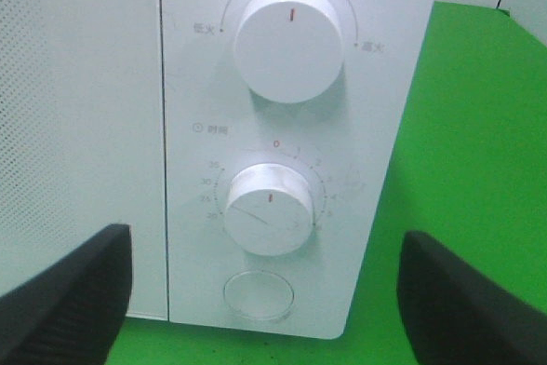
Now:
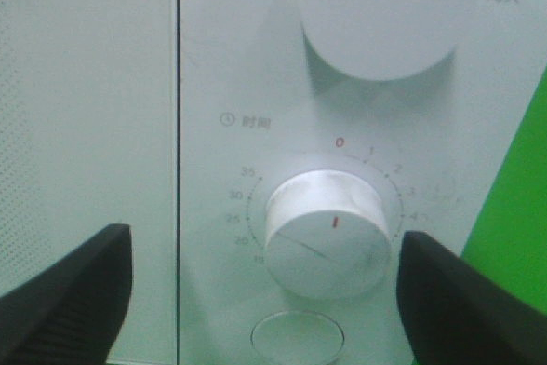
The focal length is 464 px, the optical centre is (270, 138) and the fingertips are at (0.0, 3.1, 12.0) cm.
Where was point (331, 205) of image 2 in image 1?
[267, 186]
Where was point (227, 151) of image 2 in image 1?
[198, 150]
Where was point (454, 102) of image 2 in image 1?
[350, 117]
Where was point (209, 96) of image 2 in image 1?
[185, 112]
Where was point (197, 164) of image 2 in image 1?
[178, 159]
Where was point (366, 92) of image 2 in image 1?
[290, 109]
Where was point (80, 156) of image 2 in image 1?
[96, 157]
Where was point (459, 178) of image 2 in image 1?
[361, 169]
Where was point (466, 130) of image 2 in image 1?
[361, 136]
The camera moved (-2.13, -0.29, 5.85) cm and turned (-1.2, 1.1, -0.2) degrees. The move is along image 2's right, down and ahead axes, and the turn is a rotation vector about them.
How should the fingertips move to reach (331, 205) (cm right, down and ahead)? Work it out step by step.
Match in image 1: (267, 186)
Lens distortion: small
Without the rotation = (267, 186) rotated by (1.2, -1.1, 0.2) degrees = (258, 176)
Shift in x = 258 − 331 = -73 px
Pixels from centre = 258 − 270 = -12 px
Depth = (focal length × move right − pixels from centre × move ahead) ÷ shift = (464 × (-2.13) − (-12) × 5.85) ÷ (-73) = (-988.32 − (-70.2)) ÷ (-73) = -918.12 ÷ (-73) = 12.6 cm
Right of the camera = (x − centre x) × depth ÷ focal length = (331 − 270) × 12.6 ÷ 464 = 1.7 cm
Down from the camera = (y − centre y) × depth ÷ focal length = (205 − 138) × 12.6 ÷ 464 = 1.8 cm
Offset = (right, down, depth) − fingertips = (1.7, 1.8, 12.6) − (0.0, 3.1, 12.0) = (1.7, -1.3, 0.6) cm
Is that point where the fingertips would close? maybe
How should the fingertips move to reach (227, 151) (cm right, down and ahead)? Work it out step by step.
Match in image 1: (198, 150)
Lens distortion: small
Without the rotation = (198, 150) rotated by (1.2, -1.1, 0.2) degrees = (189, 140)
Shift in x = 189 − 227 = -38 px
Pixels from centre = 189 − 270 = -81 px
Depth = (focal length × move right − pixels from centre × move ahead) ÷ shift = (464 × (-2.13) − (-81) × 5.85) ÷ (-38) = (-988.32 − (-473.85)) ÷ (-38) = -514.47 ÷ (-38) = 13.5 cm
Right of the camera = (x − centre x) × depth ÷ focal length = (227 − 270) × 13.5 ÷ 464 = -1.3 cm
Down from the camera = (y − centre y) × depth ÷ focal length = (151 − 138) × 13.5 ÷ 464 = 0.4 cm
Offset = (right, down, depth) − fingertips = (-1.3, 0.4, 13.5) − (0.0, 3.1, 12.0) = (-1.3, -2.7, 1.5) cm
Is that point where the fingertips would close? no
